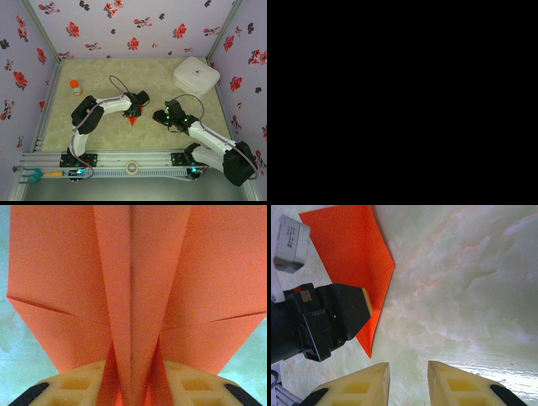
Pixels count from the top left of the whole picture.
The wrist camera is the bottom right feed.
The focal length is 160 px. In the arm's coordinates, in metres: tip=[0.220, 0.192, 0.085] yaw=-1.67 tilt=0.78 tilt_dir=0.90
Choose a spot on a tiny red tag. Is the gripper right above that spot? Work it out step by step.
Tiny red tag: at (298, 289)
Spot straight below the gripper: (460, 341)
Offset right in the image ~ -0.107 m
Offset up in the image ~ 0.051 m
Image right, in the arm's axes = (cos(yaw), sin(yaw)) = (cos(-1.67), sin(-1.67)) = (-0.099, -0.995)
Image up, in the arm's axes = (-sin(yaw), cos(yaw)) = (0.995, -0.099)
Move = offset right * image right + offset up * image up = -0.107 * (-0.099, -0.995) + 0.051 * (0.995, -0.099) = (0.061, 0.101) m
New position = tip + move = (0.220, 0.192) + (0.061, 0.101) = (0.281, 0.293) m
Length of the move = sqrt(0.061**2 + 0.101**2) = 0.118 m
Lined up (within 0.02 m)? 0.118 >= 0.02, so no
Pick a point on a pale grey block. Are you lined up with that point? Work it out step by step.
Pale grey block: at (289, 242)
Spot straight below the gripper: (460, 341)
Offset right in the image ~ -0.118 m
Offset up in the image ~ 0.094 m
Image right, in the arm's axes = (cos(yaw), sin(yaw)) = (cos(-1.67), sin(-1.67)) = (-0.099, -0.995)
Image up, in the arm's axes = (-sin(yaw), cos(yaw)) = (0.995, -0.099)
Move = offset right * image right + offset up * image up = -0.118 * (-0.099, -0.995) + 0.094 * (0.995, -0.099) = (0.105, 0.108) m
New position = tip + move = (0.220, 0.192) + (0.105, 0.108) = (0.325, 0.300) m
Length of the move = sqrt(0.105**2 + 0.108**2) = 0.151 m
Lined up (within 0.02 m)? 0.151 >= 0.02, so no
